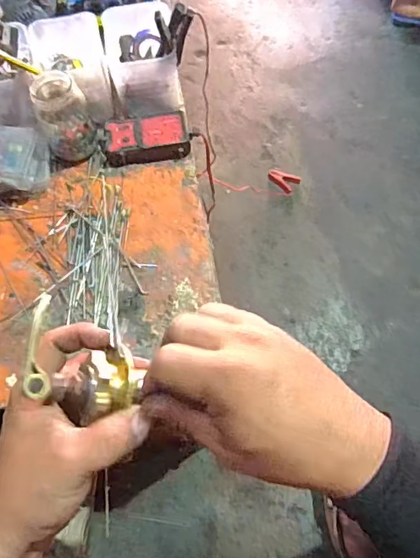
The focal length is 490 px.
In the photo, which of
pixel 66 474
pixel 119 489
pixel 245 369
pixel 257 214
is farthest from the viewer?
pixel 257 214

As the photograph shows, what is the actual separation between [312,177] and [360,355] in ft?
1.446

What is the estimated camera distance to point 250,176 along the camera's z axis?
3.885 ft

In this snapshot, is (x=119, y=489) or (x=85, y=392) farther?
(x=119, y=489)

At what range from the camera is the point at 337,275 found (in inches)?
42.60

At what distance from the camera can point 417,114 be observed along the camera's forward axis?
4.231ft

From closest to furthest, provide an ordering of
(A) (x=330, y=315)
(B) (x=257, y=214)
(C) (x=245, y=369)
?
(C) (x=245, y=369)
(A) (x=330, y=315)
(B) (x=257, y=214)

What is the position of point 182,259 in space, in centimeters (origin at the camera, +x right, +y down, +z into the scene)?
(-3.2, -2.3, 57.8)

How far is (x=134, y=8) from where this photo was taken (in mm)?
655

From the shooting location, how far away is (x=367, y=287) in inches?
42.18

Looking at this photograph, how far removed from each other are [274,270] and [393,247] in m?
0.270

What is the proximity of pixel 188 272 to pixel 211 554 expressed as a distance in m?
0.579

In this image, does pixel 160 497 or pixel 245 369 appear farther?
pixel 160 497

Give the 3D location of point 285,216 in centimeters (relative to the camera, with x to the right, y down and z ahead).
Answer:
(17.5, -14.4, 114.1)

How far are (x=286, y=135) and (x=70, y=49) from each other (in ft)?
2.378

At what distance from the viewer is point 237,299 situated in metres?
1.056

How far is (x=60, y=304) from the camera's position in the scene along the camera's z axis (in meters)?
0.556

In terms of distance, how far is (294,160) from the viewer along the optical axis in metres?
1.222

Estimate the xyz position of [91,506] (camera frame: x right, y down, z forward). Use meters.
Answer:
(-0.207, 0.398, 0.871)

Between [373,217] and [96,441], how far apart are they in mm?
957

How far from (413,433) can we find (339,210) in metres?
0.495

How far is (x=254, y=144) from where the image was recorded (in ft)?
4.066

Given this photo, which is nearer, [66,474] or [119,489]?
[66,474]
